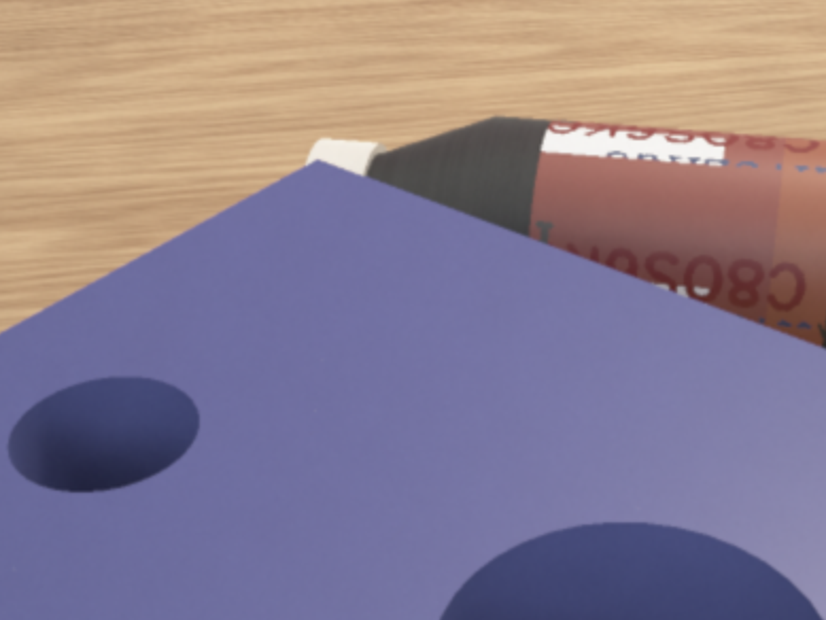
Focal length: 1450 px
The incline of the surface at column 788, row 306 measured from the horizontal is 90°.
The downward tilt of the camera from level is 33°.
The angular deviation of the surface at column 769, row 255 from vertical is 26°.
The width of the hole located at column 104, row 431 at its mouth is 0.024 m.
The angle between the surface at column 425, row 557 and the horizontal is 0°.
